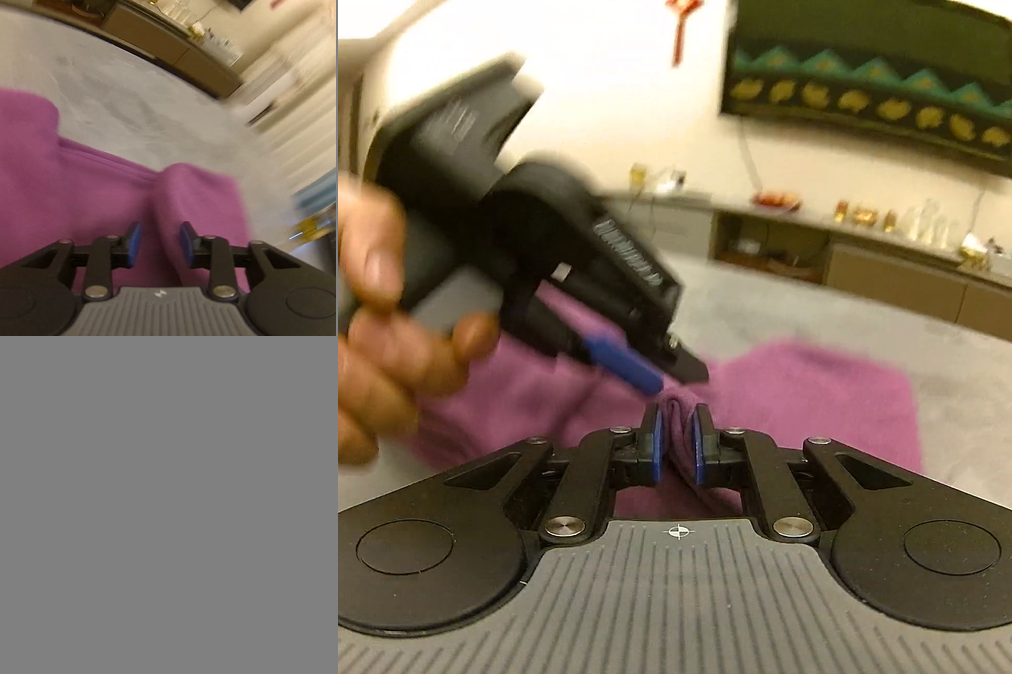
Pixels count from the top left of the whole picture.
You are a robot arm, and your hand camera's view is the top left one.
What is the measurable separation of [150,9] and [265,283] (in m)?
1.505

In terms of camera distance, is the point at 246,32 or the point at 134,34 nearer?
the point at 134,34

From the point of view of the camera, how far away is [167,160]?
296 mm

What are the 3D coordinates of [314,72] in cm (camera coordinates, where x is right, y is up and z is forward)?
(128.7, 84.9, 142.5)

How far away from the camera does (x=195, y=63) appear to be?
142.7 centimetres

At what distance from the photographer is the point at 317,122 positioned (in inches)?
58.43

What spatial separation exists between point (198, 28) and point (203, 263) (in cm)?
178.3

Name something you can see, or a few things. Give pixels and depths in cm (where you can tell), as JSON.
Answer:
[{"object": "long low cabinet", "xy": [168, 49], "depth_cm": 129.9}, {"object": "purple garment", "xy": [1, 170]}]

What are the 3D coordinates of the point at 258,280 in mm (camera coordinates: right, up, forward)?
(36, -44, 71)

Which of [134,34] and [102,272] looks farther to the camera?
[134,34]

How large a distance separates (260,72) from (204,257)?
1.892m

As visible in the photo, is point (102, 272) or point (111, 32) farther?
point (111, 32)

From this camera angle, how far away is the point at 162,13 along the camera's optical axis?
48.91 inches

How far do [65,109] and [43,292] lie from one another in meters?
0.218

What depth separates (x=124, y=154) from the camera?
0.248m

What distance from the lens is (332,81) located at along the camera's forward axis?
1.362 metres

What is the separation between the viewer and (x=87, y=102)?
0.255 metres

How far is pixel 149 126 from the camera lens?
311mm
